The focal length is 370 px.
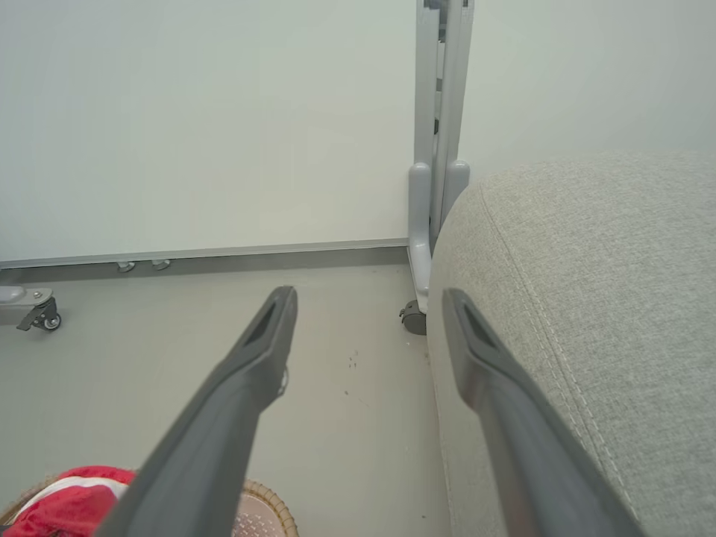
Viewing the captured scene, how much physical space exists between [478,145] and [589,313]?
19.09 inches

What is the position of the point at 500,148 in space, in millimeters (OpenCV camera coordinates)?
(247, -208, 631)

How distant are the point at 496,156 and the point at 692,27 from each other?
32.3 centimetres

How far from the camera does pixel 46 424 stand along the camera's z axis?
1.817 ft

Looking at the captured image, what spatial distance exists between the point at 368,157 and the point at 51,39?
52.1 cm

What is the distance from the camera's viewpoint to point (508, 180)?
14.21 inches

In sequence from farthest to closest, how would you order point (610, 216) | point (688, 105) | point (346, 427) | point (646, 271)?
point (688, 105) → point (346, 427) → point (610, 216) → point (646, 271)

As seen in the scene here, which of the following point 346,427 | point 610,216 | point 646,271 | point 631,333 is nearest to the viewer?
point 631,333

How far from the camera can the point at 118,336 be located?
68.9 centimetres

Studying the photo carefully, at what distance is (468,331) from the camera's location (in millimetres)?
90

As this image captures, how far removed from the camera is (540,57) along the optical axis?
545mm

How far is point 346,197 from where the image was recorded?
2.269 ft

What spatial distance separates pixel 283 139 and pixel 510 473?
0.636 meters

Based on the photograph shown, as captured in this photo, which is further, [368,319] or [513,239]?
[368,319]

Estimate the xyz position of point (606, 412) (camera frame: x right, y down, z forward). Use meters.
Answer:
(0.120, 0.070, 0.174)

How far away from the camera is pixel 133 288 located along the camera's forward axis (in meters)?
0.802

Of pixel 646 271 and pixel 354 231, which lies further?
pixel 354 231

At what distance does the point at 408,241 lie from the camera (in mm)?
734

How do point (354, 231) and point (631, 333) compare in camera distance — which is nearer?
point (631, 333)

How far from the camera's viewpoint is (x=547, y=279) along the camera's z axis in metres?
0.247

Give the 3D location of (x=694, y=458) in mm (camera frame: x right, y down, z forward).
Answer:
(139, 78, 146)

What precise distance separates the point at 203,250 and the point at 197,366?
0.846 feet

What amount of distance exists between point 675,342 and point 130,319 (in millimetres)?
828
